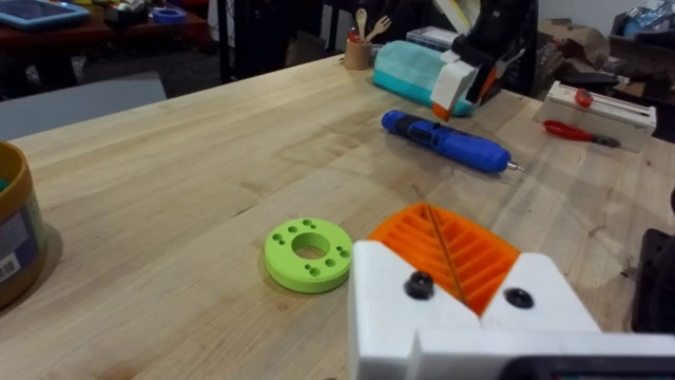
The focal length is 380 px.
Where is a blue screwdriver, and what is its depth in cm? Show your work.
Pixel: (448, 141)
Edge pixels: (382, 118), (508, 164)
Apparent size = √((508 - 382)² + (164 - 118)²) = 134 px
Physical size ≈ 19.6 cm
Depth = focal length × physical size / apparent size = 380 × 19.6 / 134 = 55.6 cm
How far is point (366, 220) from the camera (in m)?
0.433
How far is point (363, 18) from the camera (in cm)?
82.6
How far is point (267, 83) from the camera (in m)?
0.704
